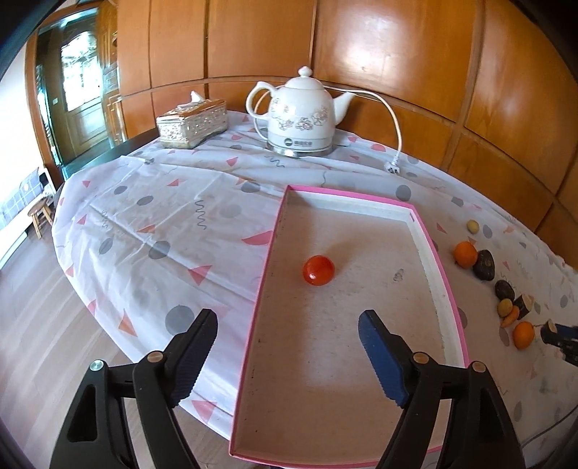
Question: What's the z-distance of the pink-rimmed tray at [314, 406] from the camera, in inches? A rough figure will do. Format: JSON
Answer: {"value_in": 5}

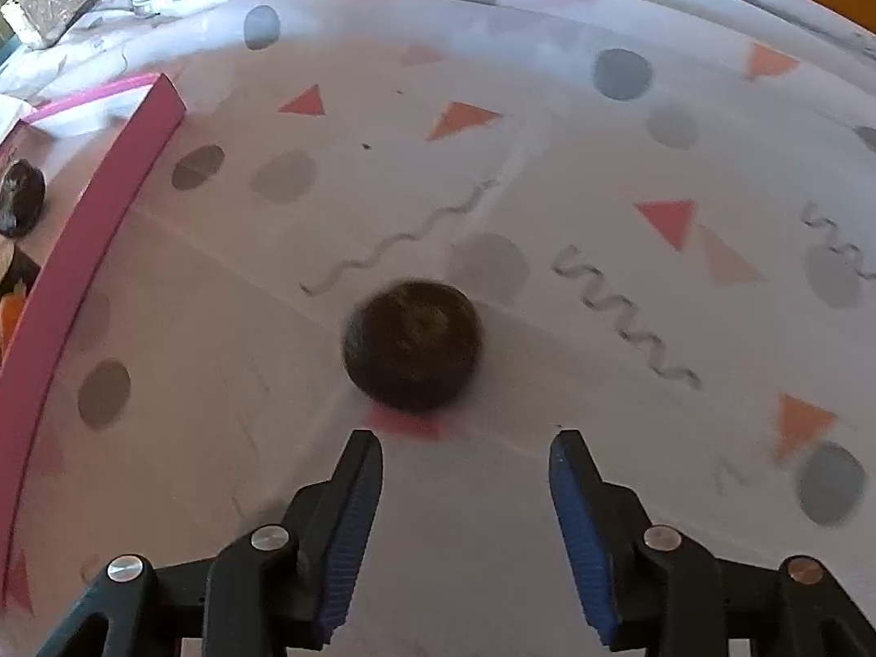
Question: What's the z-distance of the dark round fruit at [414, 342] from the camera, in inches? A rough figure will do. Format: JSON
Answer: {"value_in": 6}

